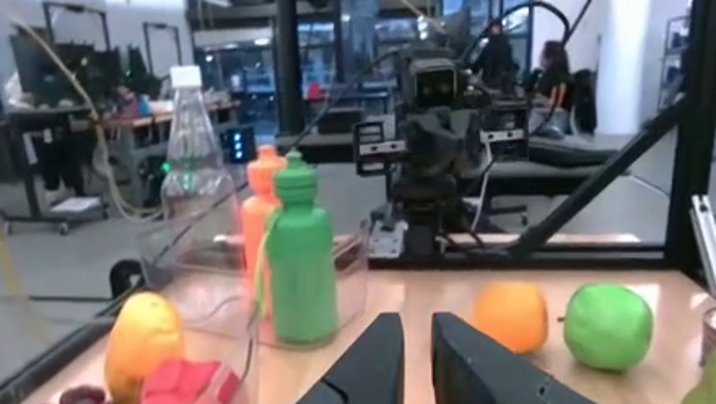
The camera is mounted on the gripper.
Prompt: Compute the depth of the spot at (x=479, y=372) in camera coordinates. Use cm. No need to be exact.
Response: 8 centimeters or so.

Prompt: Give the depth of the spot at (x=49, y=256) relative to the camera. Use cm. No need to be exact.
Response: The spot at (x=49, y=256) sits about 356 centimeters away.

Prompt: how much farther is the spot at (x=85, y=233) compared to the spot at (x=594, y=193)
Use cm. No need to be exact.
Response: About 331 centimeters.

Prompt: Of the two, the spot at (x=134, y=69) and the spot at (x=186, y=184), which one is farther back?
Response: The spot at (x=134, y=69) is more distant.

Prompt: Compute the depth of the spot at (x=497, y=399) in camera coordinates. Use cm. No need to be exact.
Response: 7 centimeters or so.

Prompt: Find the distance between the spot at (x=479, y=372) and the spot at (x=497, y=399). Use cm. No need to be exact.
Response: They're about 1 centimeter apart.

